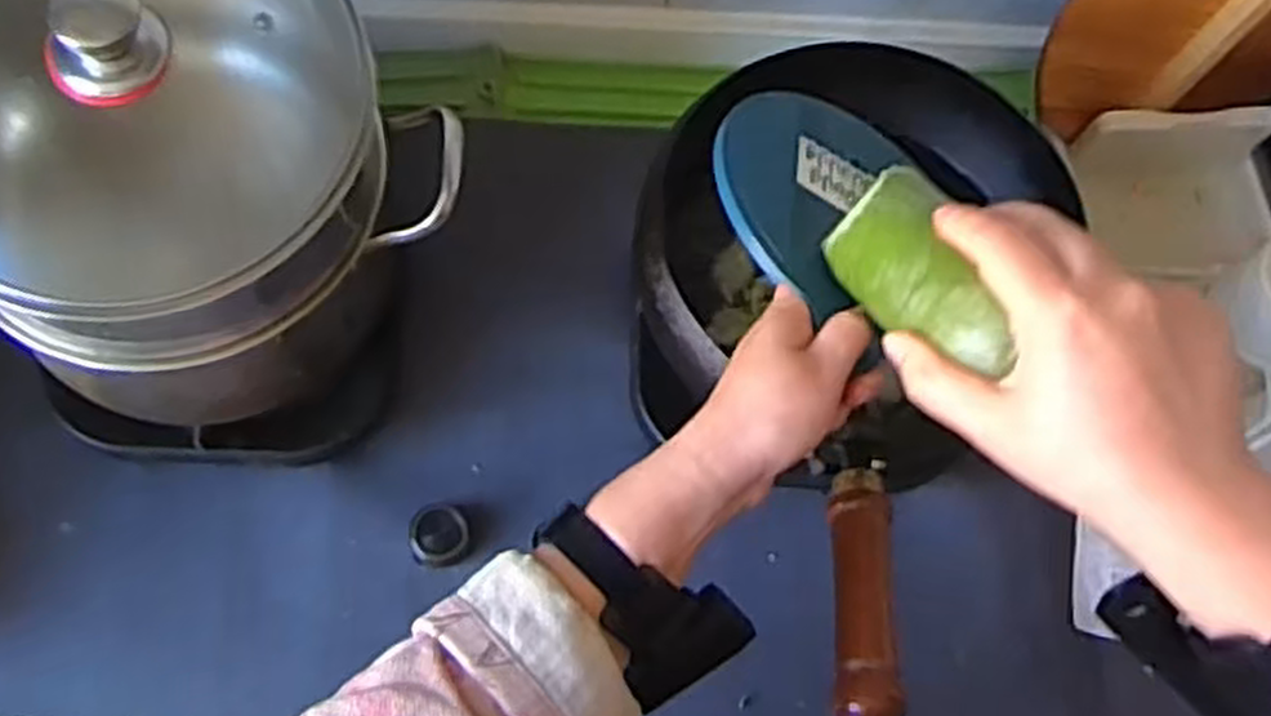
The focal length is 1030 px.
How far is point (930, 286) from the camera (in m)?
0.446
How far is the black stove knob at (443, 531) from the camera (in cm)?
71.1
